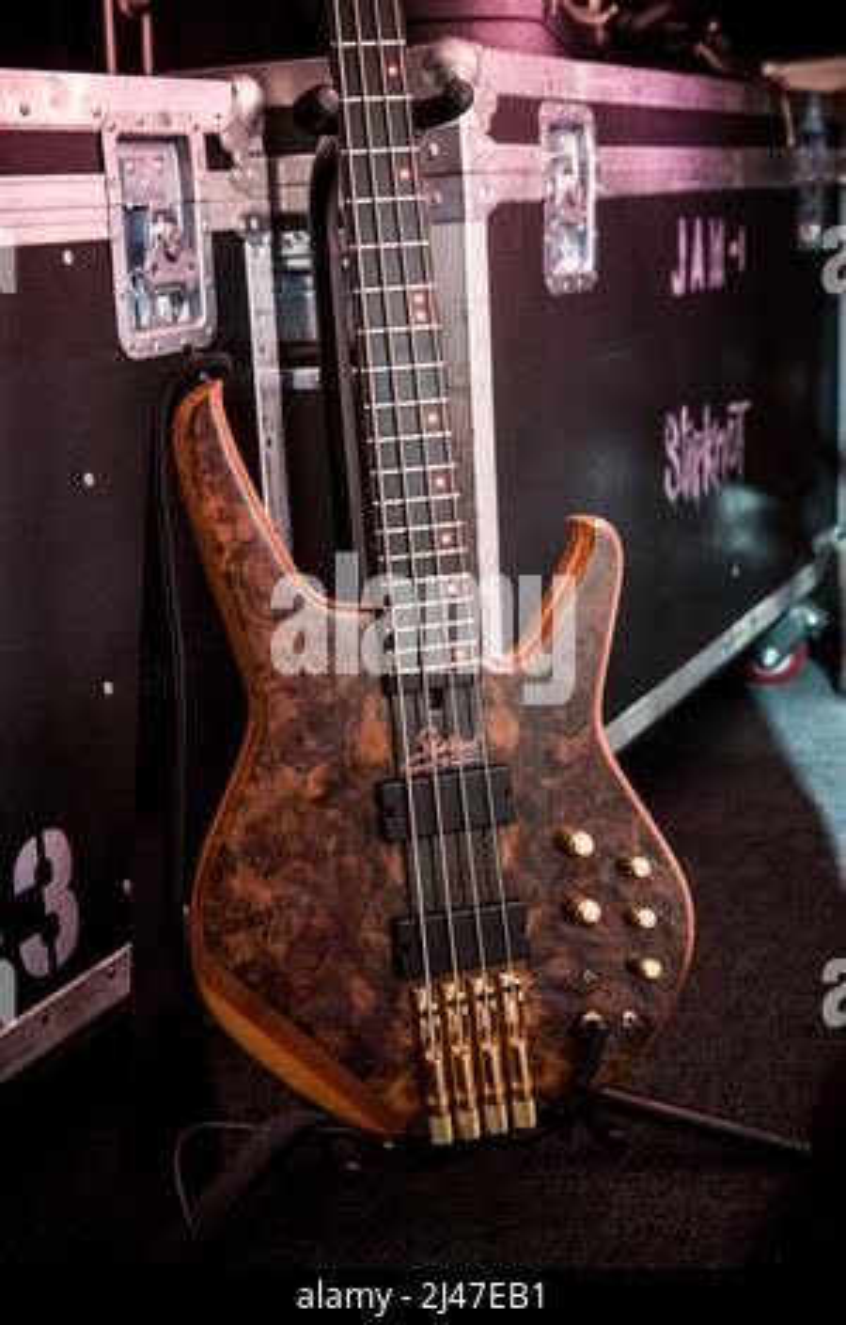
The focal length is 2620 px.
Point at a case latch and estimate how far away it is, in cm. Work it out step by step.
Position in the image: (159, 235)
Edges: (150, 119), (167, 353)
Span in pixels = sqrt((167 - 150)**2 + (353 - 119)**2) = 235 px
Physical span ~ 17.3 cm
Depth = focal length * physical span / span in pixels = 2620 * 17.3 / 235 = 192.9 cm
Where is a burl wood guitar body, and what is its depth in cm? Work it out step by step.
Position in the image: (339, 866)
Edges: (181, 404), (548, 1092)
Span in pixels = sqrt((548 - 181)**2 + (1092 - 404)**2) = 780 px
Physical span ~ 50.9 cm
Depth = focal length * physical span / span in pixels = 2620 * 50.9 / 780 = 171.0 cm
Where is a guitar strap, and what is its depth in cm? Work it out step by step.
Position in the image: (159, 914)
Edges: (150, 1261), (193, 365)
Span in pixels = sqrt((193 - 150)**2 + (1261 - 365)**2) = 897 px
Physical span ~ 59.2 cm
Depth = focal length * physical span / span in pixels = 2620 * 59.2 / 897 = 172.9 cm
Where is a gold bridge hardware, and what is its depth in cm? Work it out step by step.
Position in the image: (475, 1055)
Edges: (469, 976), (477, 1137)
Span in pixels = sqrt((477 - 469)**2 + (1137 - 976)**2) = 161 px
Physical span ~ 10.6 cm
Depth = focal length * physical span / span in pixels = 2620 * 10.6 / 161 = 172.5 cm
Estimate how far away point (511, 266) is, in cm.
211.6
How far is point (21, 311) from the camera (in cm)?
178.7
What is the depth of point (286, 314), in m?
2.102
